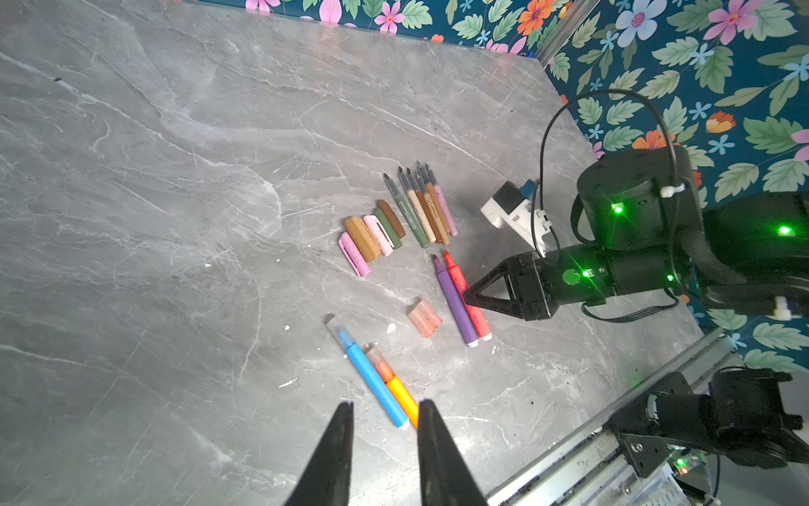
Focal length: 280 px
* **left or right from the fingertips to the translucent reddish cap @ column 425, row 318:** right
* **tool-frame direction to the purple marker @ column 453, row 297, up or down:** down
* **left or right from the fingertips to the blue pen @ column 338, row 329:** left
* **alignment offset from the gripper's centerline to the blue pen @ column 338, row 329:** left by 5.2 cm / down by 12.2 cm
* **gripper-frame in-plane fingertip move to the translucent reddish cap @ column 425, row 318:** right by 5.0 cm / down by 13.5 cm
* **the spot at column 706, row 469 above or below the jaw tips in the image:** below
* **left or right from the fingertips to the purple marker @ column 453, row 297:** right
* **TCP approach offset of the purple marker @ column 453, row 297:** 25.1 cm
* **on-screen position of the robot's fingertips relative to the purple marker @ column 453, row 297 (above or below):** below
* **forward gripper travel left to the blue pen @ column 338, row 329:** 18.8 cm
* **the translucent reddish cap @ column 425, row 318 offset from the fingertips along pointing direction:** 21.9 cm
